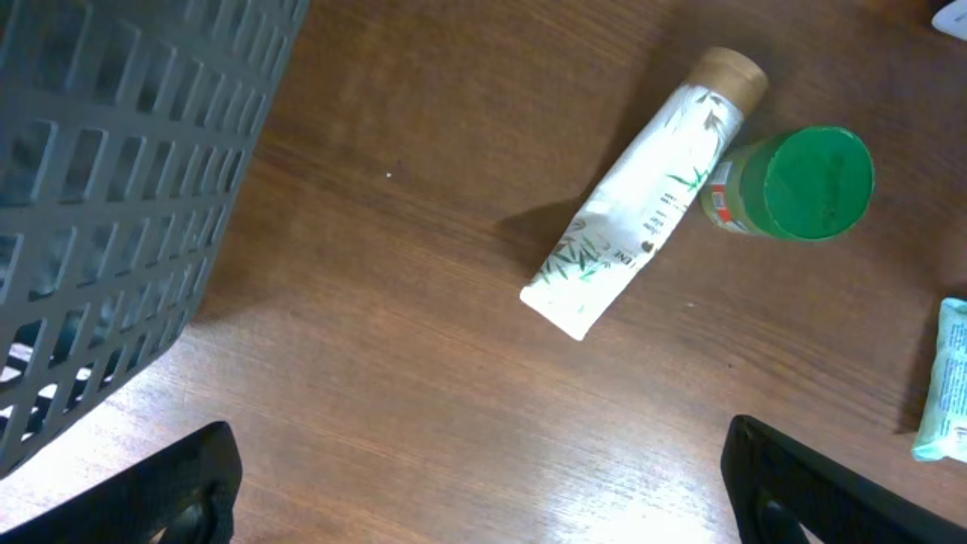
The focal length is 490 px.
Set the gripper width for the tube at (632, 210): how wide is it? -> Roughly 58 mm.
